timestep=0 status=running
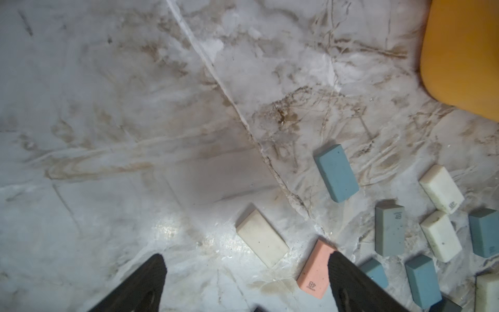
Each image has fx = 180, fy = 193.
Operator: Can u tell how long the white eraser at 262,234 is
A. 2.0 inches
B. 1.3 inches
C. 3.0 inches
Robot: A. 2.0 inches
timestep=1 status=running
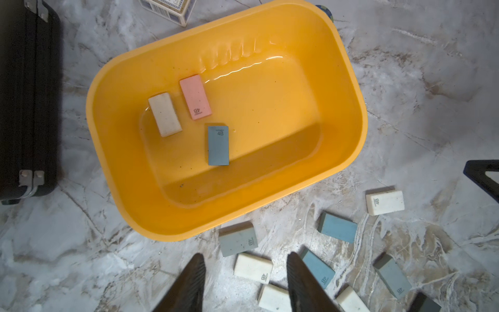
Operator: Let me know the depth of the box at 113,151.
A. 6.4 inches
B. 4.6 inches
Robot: A. 6.4 inches
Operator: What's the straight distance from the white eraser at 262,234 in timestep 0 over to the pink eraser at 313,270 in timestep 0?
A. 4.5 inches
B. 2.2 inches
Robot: B. 2.2 inches
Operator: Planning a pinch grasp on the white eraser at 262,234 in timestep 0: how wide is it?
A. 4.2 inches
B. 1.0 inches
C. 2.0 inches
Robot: B. 1.0 inches
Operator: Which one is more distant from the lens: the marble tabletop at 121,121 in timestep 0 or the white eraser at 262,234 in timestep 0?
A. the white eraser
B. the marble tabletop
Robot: A. the white eraser
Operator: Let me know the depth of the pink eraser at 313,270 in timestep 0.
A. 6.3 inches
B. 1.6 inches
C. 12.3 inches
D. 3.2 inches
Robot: A. 6.3 inches
